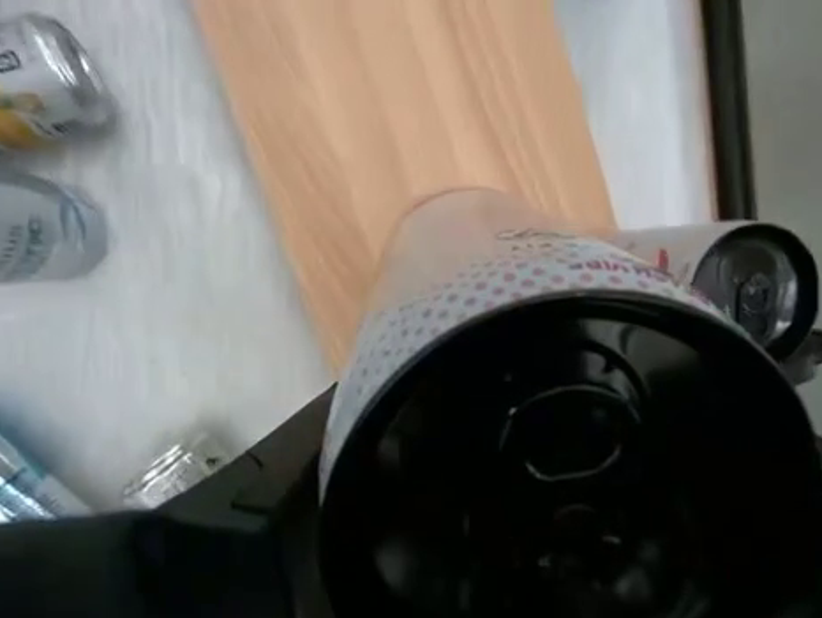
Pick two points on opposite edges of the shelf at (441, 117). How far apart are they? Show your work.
Real size ~ 19.3 cm
Edges: (262, 186), (570, 69)
Size in pixels = sqrt((570 - 262)**2 + (186 - 69)**2) = 329 px
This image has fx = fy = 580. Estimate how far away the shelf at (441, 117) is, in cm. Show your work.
Depth = focal length * real size / size in pixels = 580 * 19.3 / 329 = 34.0 cm
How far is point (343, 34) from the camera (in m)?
0.314
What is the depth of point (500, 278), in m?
0.072
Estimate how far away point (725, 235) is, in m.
0.203
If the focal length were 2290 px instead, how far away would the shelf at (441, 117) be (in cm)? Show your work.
Depth = focal length * real size / size in pixels = 2290 * 19.3 / 329 = 134.3 cm
